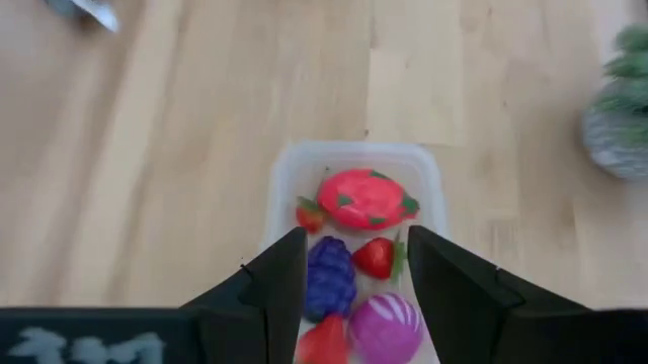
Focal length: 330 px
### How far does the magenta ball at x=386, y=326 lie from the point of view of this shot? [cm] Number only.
20.8

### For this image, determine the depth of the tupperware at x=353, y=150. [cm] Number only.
23.8

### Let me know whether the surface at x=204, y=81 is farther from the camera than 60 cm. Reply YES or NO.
NO.

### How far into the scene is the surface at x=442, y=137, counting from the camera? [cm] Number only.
29.7

